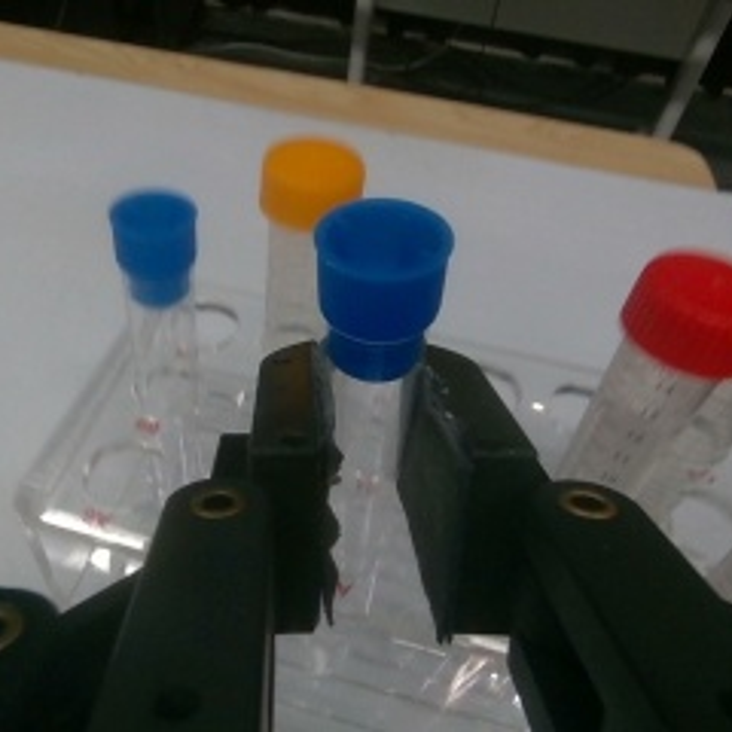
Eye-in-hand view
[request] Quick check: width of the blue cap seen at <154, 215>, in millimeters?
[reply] 14
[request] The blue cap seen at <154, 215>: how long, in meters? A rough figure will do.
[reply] 0.02
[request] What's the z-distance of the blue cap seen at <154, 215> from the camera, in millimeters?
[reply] 123
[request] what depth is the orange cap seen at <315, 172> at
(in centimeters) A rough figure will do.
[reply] 13
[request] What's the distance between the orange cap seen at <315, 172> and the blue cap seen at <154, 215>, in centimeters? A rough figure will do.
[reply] 3
